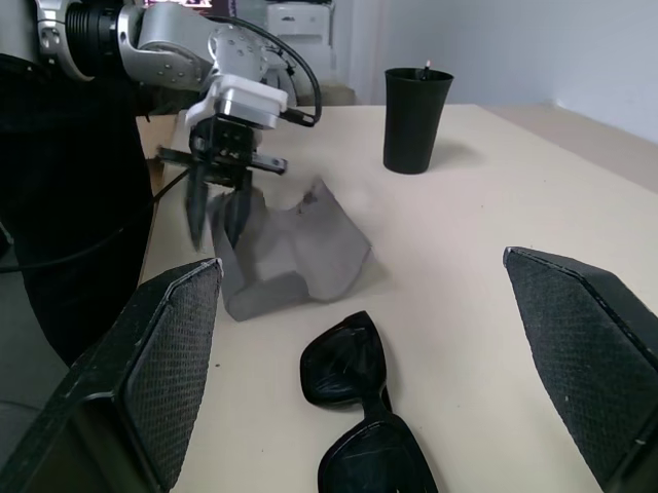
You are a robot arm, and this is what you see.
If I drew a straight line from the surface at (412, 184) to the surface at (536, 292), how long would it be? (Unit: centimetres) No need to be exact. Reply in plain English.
Roughly 42 centimetres.
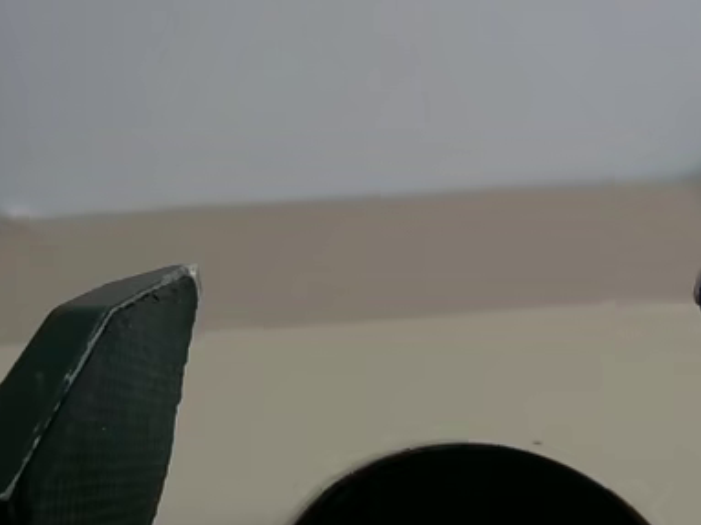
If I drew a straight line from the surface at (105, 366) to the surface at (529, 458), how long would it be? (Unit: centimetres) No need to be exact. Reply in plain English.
Roughly 13 centimetres.
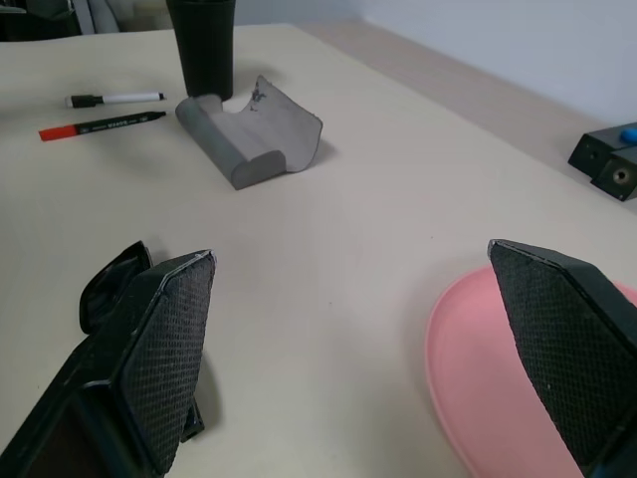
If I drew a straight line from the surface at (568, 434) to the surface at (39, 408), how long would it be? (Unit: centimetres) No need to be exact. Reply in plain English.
Roughly 9 centimetres.
